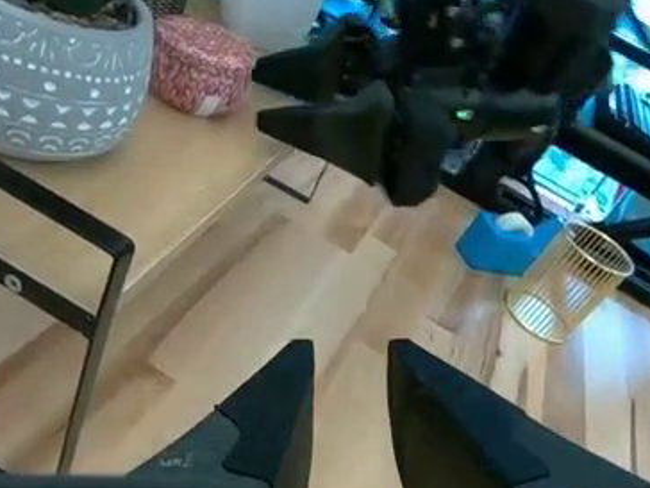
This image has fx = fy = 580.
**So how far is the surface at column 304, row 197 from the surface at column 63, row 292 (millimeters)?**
415 millimeters.

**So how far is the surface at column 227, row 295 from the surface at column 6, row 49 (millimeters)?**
268 millimeters.

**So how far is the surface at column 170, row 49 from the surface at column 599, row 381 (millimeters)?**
494 millimeters.

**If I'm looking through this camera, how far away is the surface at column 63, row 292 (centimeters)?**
20.3 centimeters.

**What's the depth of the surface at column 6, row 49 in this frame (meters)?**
0.212 meters.

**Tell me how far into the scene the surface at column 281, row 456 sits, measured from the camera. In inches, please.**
2.5 inches.

